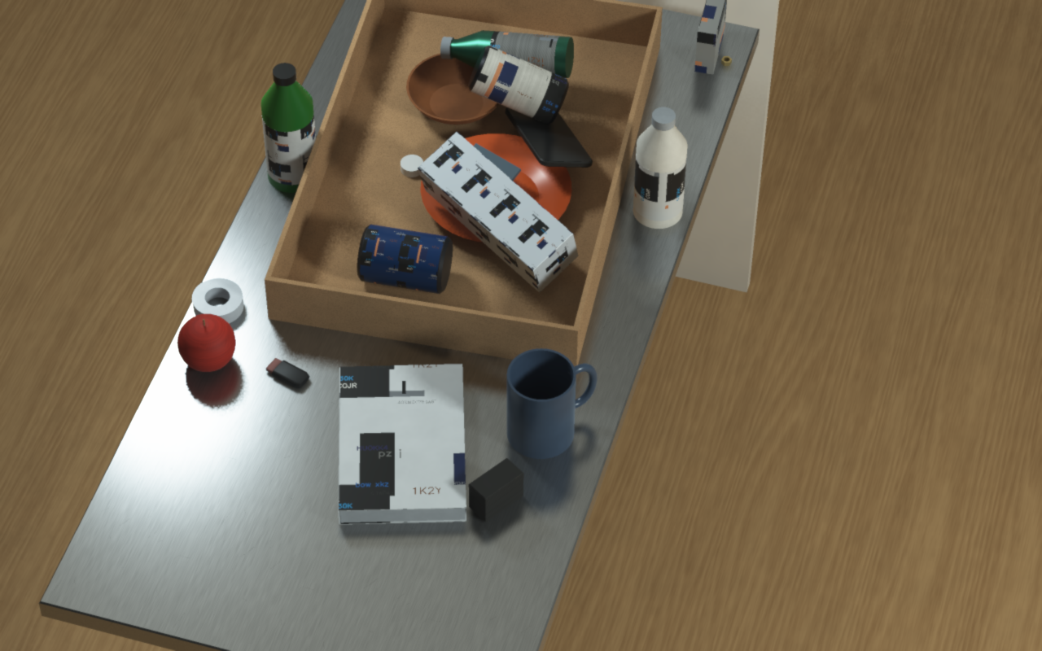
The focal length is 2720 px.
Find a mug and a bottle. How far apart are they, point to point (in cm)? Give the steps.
Mug: pixel (544, 402), depth ≈ 322.7 cm
Bottle: pixel (287, 128), depth ≈ 350.9 cm
Gap across the image ≈ 47.7 cm
Depth gap = 350.9 - 322.7 = 28.2 cm
Total distance = sqrt(gap across the image^2 + depth gap^2) = sqrt(47.7^2 + 28.2^2) = 55.4 cm
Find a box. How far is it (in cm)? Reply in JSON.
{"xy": [710, 36], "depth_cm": 369.7}
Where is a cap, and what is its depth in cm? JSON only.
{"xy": [410, 165], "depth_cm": 361.2}
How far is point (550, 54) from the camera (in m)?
3.637
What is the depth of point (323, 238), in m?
3.541
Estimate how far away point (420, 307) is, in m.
3.374
